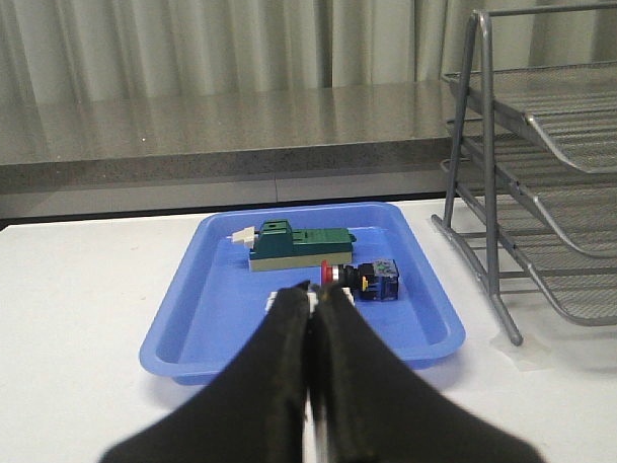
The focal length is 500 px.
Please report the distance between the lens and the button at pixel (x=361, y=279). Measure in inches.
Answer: About 19.6 inches from the camera.
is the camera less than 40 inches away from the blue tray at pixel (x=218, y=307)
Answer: yes
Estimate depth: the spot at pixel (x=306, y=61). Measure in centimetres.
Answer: Looks like 119.2 centimetres.
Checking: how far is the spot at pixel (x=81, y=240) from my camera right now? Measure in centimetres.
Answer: Depth: 69.8 centimetres.
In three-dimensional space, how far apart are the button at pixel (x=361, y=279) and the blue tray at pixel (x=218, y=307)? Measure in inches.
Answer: I'd say 5.8 inches.
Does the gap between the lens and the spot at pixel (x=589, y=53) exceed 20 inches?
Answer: yes
